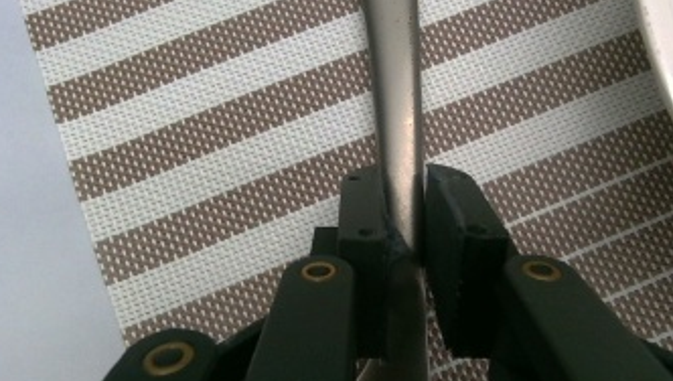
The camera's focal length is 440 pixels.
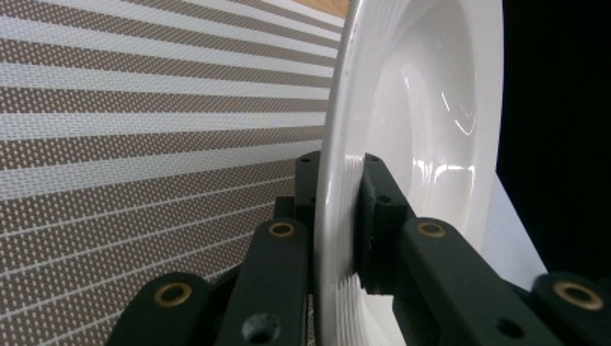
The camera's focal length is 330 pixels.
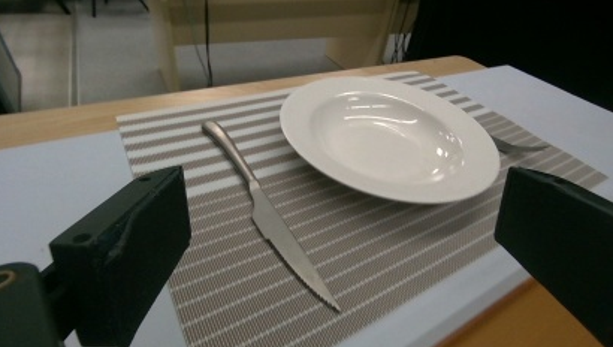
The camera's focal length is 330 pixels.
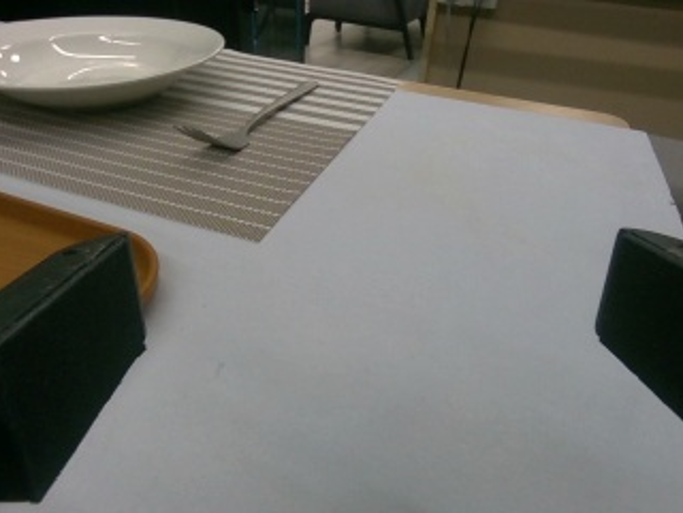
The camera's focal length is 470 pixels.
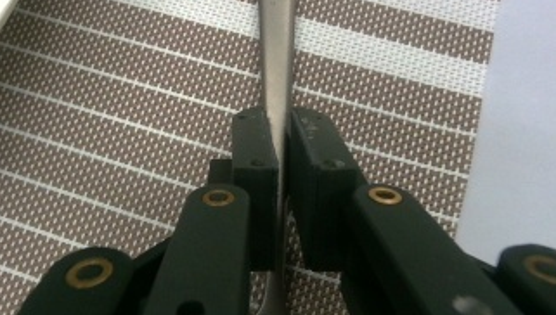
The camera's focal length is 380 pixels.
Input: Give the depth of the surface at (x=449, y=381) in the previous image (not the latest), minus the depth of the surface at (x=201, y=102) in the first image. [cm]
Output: 4.5 cm
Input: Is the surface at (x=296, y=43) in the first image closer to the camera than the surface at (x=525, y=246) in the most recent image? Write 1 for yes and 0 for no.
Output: 0
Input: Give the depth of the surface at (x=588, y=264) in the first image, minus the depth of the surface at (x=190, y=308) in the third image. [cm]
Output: -9.3 cm
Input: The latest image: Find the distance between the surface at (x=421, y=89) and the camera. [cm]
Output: 11.8 cm
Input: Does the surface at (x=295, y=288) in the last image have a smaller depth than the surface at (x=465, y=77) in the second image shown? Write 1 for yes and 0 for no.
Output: 1
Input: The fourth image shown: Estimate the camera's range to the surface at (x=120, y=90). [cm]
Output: 30.9 cm
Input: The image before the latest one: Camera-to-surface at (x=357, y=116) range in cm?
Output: 36.5 cm
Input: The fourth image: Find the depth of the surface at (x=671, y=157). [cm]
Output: 217.4 cm
